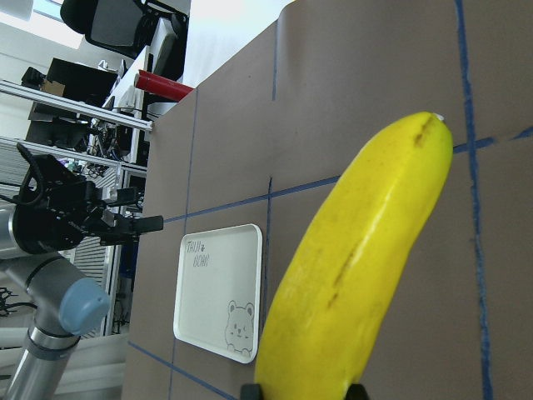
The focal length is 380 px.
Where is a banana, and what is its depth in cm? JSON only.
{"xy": [336, 291], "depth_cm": 11.2}
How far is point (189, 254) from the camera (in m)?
1.028
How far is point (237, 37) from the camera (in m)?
1.220
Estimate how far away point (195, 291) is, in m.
0.965
